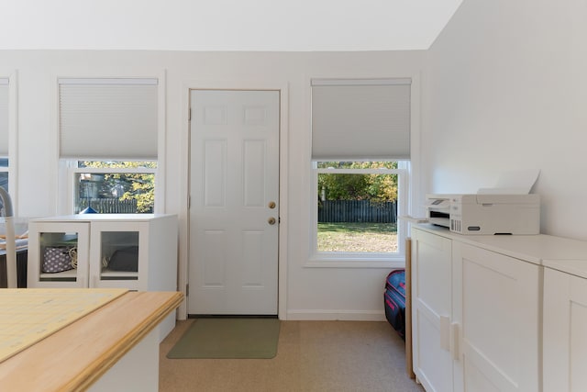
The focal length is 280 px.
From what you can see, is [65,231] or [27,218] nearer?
[65,231]

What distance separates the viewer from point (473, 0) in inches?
74.9

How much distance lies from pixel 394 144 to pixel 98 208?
114 inches

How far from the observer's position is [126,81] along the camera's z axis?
2.62m

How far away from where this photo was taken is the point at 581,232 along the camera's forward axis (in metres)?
1.17

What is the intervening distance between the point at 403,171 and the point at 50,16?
124 inches

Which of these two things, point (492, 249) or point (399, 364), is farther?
point (399, 364)

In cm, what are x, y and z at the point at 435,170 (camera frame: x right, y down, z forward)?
(123, -22, 248)

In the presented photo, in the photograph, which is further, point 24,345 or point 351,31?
point 351,31

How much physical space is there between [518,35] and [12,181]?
13.1ft

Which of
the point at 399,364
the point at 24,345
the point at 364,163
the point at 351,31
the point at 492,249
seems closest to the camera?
the point at 24,345

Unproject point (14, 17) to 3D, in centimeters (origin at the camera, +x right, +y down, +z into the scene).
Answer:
(-211, -134, 215)

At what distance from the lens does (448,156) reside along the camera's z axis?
2248mm

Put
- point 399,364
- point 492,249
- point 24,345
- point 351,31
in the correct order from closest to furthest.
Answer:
point 24,345 < point 492,249 < point 399,364 < point 351,31

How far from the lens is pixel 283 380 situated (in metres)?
1.80

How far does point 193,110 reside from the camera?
2.67m

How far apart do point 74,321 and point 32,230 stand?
6.53 ft

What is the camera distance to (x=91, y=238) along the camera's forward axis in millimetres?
2092

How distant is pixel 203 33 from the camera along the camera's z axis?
235cm

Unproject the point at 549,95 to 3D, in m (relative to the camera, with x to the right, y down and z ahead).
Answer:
(1.18, -0.46, 1.31)

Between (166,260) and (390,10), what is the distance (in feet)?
8.45

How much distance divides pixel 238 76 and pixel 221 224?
4.55ft

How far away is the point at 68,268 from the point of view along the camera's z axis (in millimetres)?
2174
